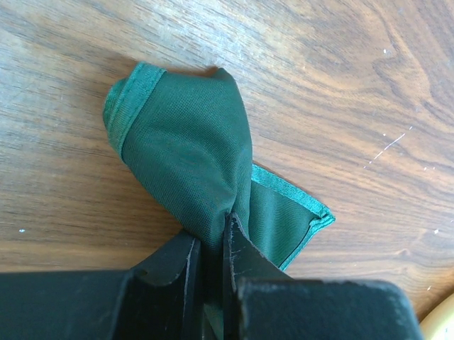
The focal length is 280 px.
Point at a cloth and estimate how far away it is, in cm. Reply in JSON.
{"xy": [177, 127], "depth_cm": 11.5}
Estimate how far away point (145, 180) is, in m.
0.12
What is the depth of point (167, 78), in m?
0.11
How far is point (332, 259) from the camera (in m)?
0.23
